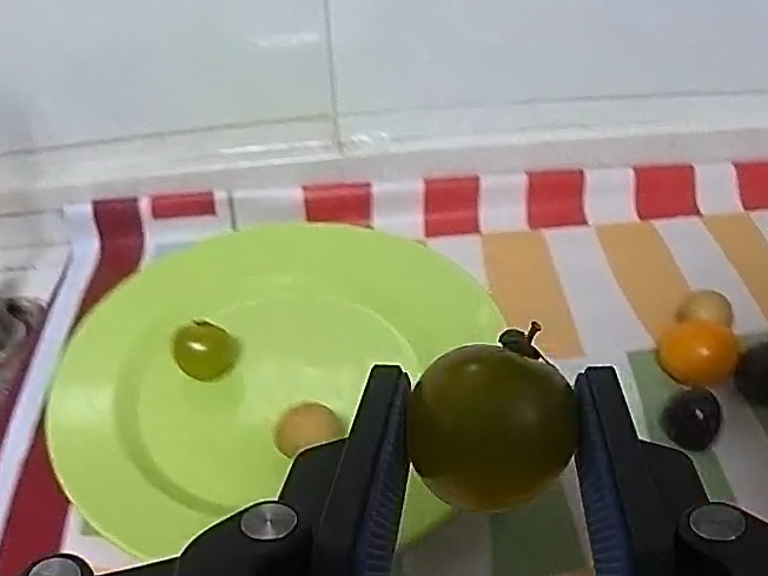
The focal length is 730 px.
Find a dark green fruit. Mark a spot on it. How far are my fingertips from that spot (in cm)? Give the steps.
Where the fingertips would meet: pixel (489, 392), depth ≈ 13.1 cm
Dark green fruit: pixel (489, 415), depth ≈ 10.5 cm
Forward = object depth - fingertip depth = 10.5 - 13.1 = -2.6 cm
Right of the fingertips ≈ 0.0 cm
Down from the fingertips ≈ -0.3 cm
Total distance = √(forward² + right² + down²) = √((-2.6)² + 0.0² + (-0.3)²) = 2.6 cm
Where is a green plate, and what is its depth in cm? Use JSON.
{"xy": [156, 452], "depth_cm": 27.8}
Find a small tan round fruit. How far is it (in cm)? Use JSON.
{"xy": [312, 415], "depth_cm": 27.6}
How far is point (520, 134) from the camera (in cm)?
44.5
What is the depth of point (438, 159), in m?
0.43
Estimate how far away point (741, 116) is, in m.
0.47
